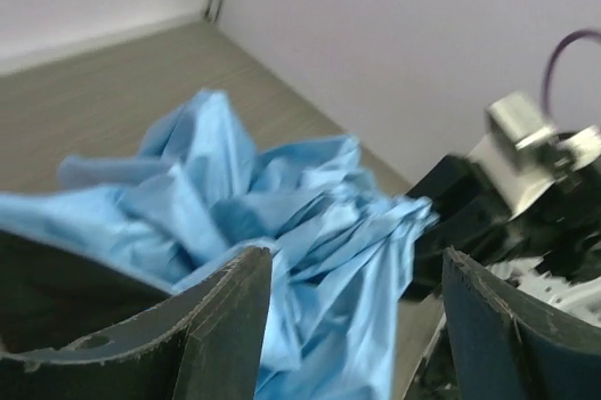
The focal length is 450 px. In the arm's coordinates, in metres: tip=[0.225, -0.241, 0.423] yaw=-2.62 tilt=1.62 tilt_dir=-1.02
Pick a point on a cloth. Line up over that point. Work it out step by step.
Cloth: at (163, 214)
Where the gripper would land: below the picture
Gap right in the picture ~ -0.069 m
Gap up in the picture ~ 0.075 m
Picture right, in the arm's axes = (cos(yaw), sin(yaw)) = (cos(-2.62), sin(-2.62)) = (-0.867, -0.498)
Picture up, in the arm's axes = (-sin(yaw), cos(yaw)) = (0.498, -0.867)
Move = gap right * picture right + gap up * picture up = -0.069 * (-0.867, -0.498) + 0.075 * (0.498, -0.867) = (0.097, -0.031) m
New position = tip + move = (0.225, -0.241) + (0.097, -0.031) = (0.322, -0.272) m
Distance to move = sqrt(0.097**2 + (-0.031)**2) = 0.102 m
Lined up before the move (within 0.02 m)? 0.102 >= 0.02, so no
